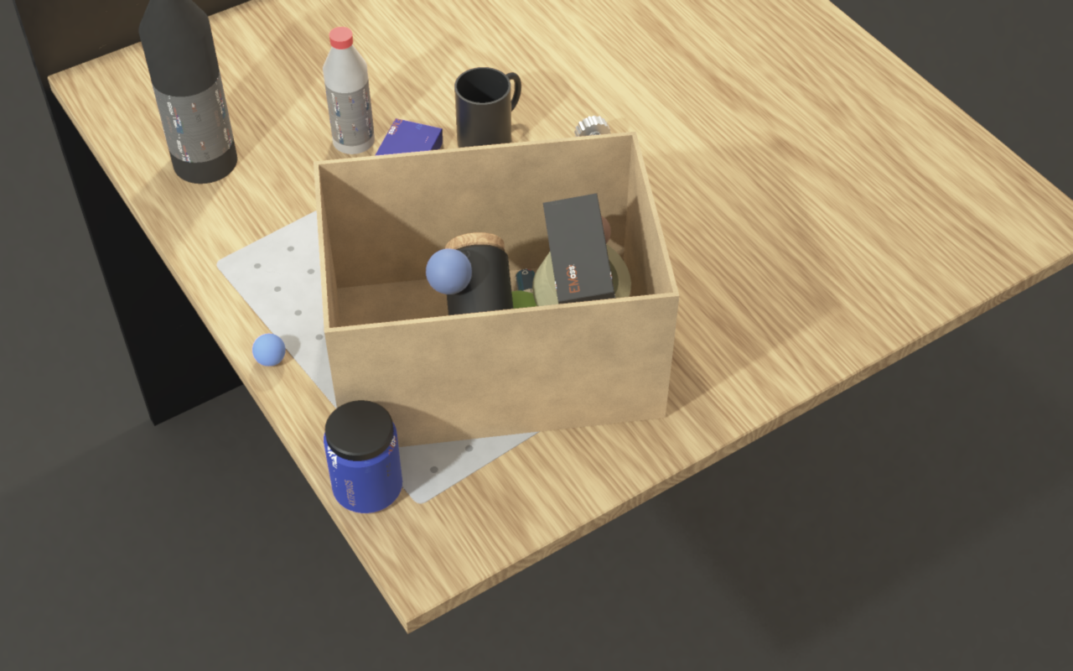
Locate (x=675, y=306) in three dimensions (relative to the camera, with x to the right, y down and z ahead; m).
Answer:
(0.150, -0.031, 1.617)

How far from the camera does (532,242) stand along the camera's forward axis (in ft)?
6.180

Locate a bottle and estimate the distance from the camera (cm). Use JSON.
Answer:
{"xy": [348, 95], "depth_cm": 197.9}

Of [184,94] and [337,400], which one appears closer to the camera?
[337,400]

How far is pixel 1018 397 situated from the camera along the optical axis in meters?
2.863

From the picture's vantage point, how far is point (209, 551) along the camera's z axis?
2640 millimetres

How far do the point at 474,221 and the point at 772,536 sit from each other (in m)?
1.085

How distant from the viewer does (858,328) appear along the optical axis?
6.119 feet

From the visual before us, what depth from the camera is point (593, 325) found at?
1.622m

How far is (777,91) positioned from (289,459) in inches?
46.00

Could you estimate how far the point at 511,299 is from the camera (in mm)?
1736

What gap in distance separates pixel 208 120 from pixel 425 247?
13.60 inches

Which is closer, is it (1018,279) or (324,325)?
(324,325)

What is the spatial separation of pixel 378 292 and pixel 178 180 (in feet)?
1.152

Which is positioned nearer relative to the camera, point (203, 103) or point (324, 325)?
point (324, 325)

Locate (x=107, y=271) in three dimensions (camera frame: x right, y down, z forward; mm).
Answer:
(-712, -107, 2483)

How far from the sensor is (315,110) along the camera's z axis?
6.948ft

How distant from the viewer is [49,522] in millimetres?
2678
